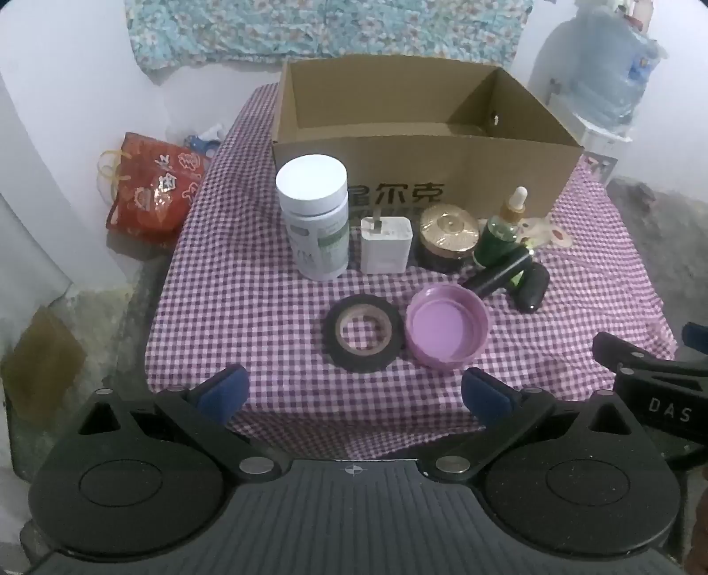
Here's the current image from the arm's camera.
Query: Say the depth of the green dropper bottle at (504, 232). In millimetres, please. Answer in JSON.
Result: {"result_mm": 269}
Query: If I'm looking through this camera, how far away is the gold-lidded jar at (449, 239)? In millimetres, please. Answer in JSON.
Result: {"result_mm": 275}
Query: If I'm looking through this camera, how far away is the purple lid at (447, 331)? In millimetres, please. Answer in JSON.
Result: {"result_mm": 271}
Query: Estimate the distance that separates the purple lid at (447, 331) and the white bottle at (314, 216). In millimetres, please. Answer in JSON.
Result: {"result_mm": 143}
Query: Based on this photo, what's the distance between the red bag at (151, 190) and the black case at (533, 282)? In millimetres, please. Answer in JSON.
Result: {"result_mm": 764}
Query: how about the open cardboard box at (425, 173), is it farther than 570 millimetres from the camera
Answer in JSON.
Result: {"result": false}
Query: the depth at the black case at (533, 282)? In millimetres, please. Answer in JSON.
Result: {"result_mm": 286}
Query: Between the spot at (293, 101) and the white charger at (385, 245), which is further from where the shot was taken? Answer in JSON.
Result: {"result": "spot at (293, 101)"}
